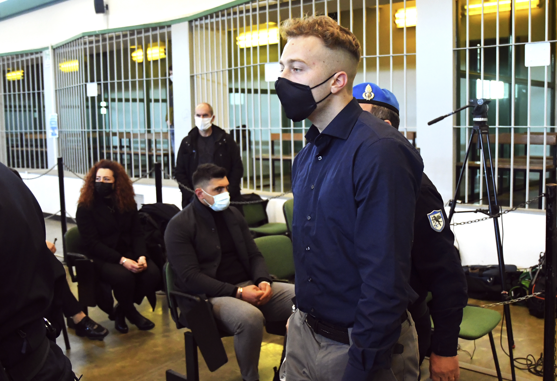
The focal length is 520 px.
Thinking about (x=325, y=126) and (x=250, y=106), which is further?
(x=250, y=106)

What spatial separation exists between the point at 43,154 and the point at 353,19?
6436 millimetres

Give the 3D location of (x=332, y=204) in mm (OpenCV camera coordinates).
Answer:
(148, 39, 1415)

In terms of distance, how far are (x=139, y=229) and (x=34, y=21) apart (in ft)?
26.8

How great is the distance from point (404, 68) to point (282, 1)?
5.79ft

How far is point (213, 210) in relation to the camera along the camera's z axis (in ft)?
11.8

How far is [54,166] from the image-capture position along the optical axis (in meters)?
6.18

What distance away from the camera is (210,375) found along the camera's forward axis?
10.8 ft

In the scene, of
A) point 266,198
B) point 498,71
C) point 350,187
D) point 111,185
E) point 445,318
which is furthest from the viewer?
point 266,198

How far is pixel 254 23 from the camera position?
7.13m

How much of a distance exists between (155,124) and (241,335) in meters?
7.46

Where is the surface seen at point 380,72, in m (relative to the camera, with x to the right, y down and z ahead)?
(1.59, -1.83, 8.01)

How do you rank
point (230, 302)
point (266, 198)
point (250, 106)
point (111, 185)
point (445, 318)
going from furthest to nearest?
point (250, 106) > point (266, 198) > point (111, 185) > point (230, 302) > point (445, 318)

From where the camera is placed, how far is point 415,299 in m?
1.41

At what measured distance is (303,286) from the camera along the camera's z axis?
5.11ft

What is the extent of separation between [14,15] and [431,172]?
32.8ft

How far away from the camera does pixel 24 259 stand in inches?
62.8

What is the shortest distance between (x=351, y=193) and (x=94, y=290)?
3.21m

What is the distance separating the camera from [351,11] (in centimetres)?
555

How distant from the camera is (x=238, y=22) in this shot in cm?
672

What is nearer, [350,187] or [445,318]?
[350,187]

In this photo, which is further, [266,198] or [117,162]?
[266,198]

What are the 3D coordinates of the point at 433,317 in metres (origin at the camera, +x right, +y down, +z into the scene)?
(0.50, 0.41, 1.67)
